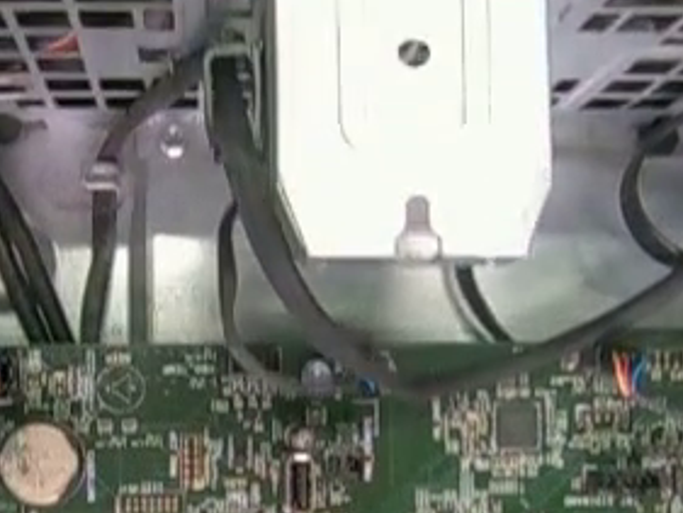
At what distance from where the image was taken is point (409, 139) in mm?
176

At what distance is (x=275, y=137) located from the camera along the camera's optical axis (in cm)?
17.6

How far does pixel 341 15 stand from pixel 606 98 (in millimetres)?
113

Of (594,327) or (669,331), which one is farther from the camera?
(669,331)

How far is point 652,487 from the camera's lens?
257 millimetres

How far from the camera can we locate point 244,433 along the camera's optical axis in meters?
0.245

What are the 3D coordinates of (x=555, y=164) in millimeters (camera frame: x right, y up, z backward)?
(58, 25, -283)

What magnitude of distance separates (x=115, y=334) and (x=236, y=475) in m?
0.052

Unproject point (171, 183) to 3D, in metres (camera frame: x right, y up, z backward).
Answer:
(-0.047, 0.020, -0.267)

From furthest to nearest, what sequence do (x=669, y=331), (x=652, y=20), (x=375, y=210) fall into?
(x=669, y=331) > (x=652, y=20) > (x=375, y=210)

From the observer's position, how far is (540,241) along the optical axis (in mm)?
279

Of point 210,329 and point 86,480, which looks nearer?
point 86,480

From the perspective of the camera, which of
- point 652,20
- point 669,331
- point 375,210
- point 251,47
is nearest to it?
point 375,210

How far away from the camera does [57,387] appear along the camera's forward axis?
0.240 metres

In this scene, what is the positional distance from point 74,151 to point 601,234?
0.488 feet

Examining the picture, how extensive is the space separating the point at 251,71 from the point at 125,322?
0.306 feet

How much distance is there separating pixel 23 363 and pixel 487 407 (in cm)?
12.1

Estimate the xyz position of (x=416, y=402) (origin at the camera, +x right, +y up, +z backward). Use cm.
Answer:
(1.9, -3.8, -25.3)

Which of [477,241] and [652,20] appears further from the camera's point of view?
[652,20]

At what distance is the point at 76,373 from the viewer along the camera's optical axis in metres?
0.242

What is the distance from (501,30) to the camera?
18.2 centimetres

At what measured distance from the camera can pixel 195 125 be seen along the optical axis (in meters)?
0.267

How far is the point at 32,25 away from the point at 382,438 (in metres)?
0.131
